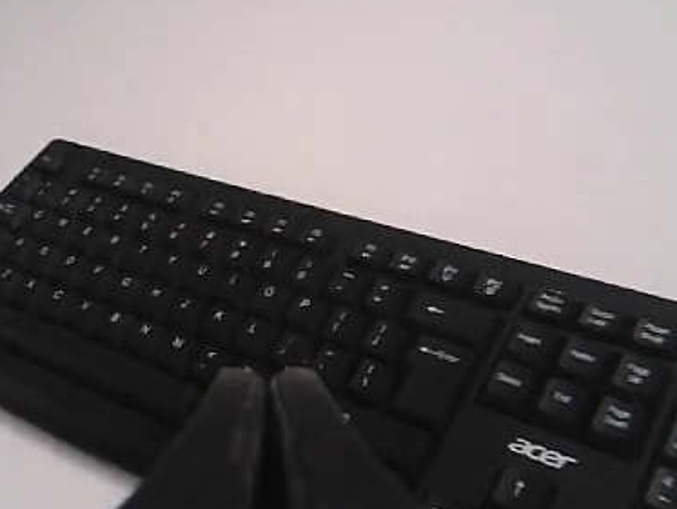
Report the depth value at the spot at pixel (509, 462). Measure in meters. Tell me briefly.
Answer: I'd say 0.315 meters.
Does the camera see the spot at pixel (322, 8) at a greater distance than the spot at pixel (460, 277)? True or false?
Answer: True
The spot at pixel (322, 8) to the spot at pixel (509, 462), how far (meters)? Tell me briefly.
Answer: About 0.357 meters.
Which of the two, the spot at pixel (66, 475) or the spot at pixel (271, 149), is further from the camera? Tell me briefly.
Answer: The spot at pixel (271, 149) is farther.
